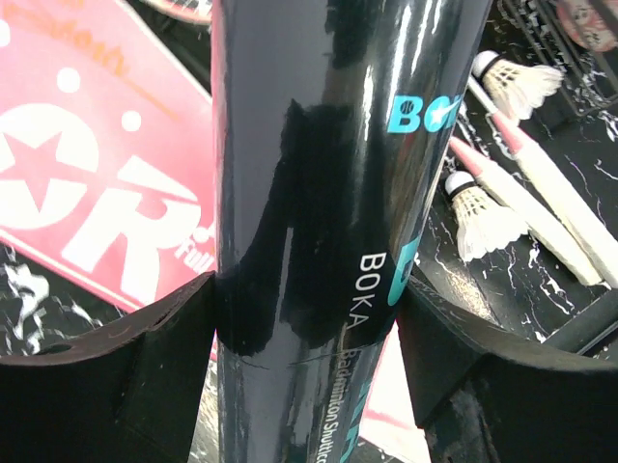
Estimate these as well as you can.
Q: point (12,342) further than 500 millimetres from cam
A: no
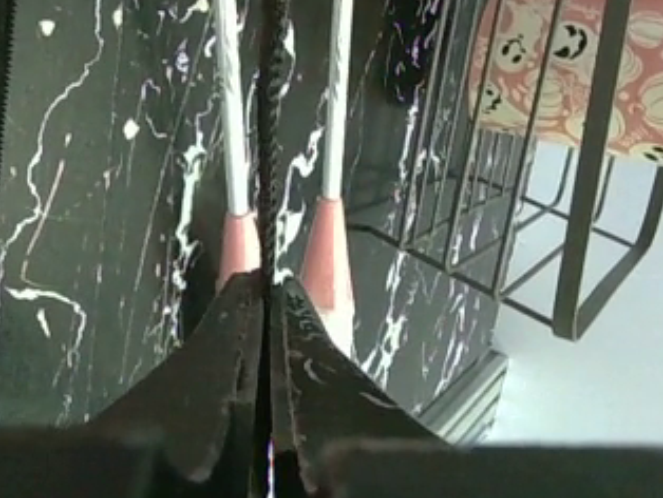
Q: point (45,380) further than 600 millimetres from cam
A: no
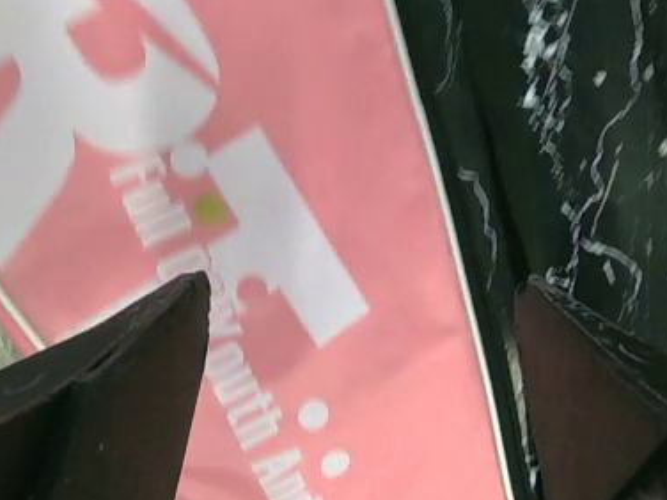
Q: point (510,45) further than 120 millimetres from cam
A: yes
